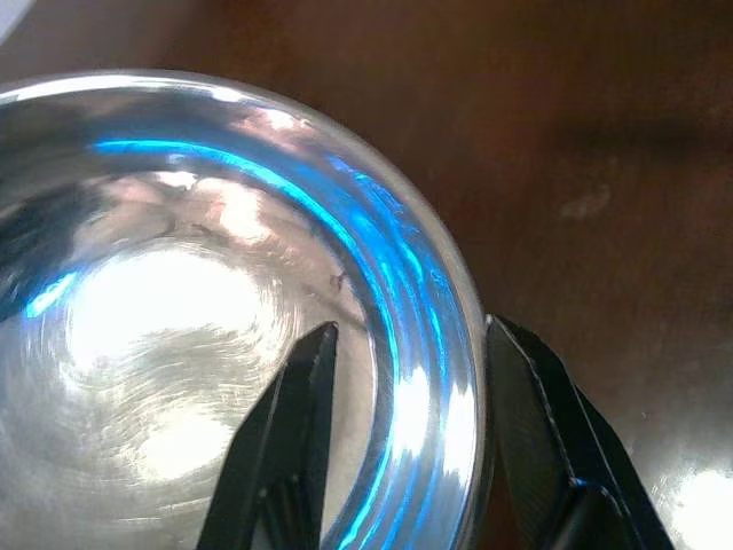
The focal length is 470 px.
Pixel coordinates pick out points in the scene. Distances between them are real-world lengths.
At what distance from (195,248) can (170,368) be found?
0.037m

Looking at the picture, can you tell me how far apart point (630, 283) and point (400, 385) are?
0.255ft

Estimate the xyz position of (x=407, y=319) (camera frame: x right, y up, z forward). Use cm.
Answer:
(1.1, -1.3, 13.0)

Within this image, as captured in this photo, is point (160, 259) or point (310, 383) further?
point (160, 259)

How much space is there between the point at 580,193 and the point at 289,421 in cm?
12.7

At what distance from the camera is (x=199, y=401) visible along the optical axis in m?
0.131

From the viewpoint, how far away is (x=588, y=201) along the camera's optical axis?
0.155m

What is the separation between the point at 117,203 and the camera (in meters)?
0.144

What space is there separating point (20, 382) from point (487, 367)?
0.129m

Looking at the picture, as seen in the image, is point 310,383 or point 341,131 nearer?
point 310,383

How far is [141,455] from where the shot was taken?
12.5cm

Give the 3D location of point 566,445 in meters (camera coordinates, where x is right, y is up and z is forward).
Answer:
(0.030, -0.026, 0.070)

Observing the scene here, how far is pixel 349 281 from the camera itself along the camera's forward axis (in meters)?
0.141

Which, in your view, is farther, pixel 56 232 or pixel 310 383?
pixel 56 232

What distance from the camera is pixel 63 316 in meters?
0.139

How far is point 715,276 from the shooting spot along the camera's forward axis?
5.23 inches

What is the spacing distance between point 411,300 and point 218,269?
0.061 metres

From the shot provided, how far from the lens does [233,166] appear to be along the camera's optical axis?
0.143 meters

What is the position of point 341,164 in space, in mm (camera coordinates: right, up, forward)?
(-7, 30, 129)

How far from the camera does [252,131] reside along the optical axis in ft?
0.445
